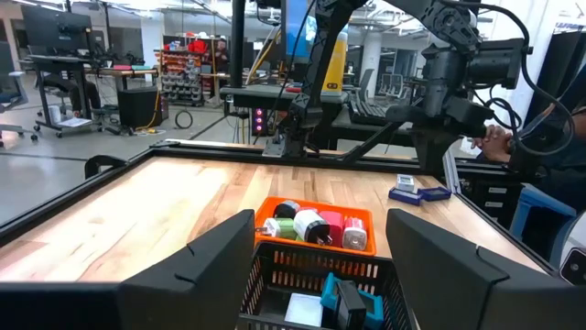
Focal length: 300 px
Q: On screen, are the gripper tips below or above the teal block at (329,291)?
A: In the image, the gripper tips are above the teal block at (329,291).
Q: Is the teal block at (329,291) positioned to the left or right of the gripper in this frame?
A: Right, that's it.
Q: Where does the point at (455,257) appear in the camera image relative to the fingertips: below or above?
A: The point at (455,257) appears below the fingertips in the camera image.
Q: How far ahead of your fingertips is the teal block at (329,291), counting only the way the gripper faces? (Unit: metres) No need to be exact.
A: About 0.14 metres.
